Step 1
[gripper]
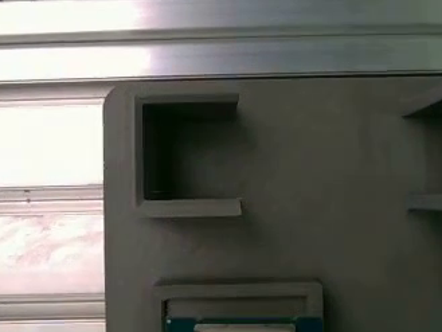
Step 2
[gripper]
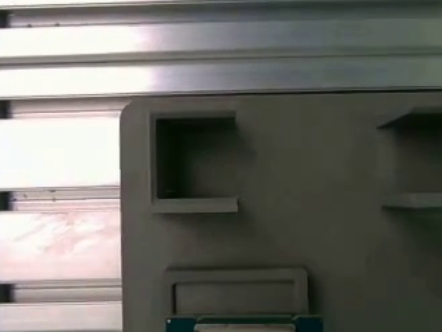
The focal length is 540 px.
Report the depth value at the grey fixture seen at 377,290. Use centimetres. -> approx. 22.2 cm
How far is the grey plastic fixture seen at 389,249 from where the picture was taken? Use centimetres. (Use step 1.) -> approx. 19.1 cm
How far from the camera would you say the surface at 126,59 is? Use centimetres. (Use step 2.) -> approx. 23.4 cm
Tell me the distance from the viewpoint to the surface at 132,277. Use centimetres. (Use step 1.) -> approx. 18.9 cm
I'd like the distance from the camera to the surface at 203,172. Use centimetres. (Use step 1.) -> approx. 19.1 cm
